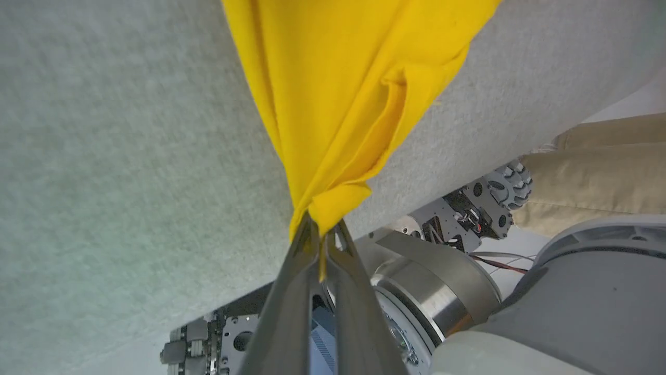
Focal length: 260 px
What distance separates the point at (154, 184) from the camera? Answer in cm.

I'd estimate 6.9 cm.

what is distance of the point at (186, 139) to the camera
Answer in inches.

About 2.7 in.

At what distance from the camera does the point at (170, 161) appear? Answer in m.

0.068 m or so.

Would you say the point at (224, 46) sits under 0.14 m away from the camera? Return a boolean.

True

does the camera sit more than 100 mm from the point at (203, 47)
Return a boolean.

False

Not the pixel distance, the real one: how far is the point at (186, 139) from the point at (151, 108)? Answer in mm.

Just about 11 mm.

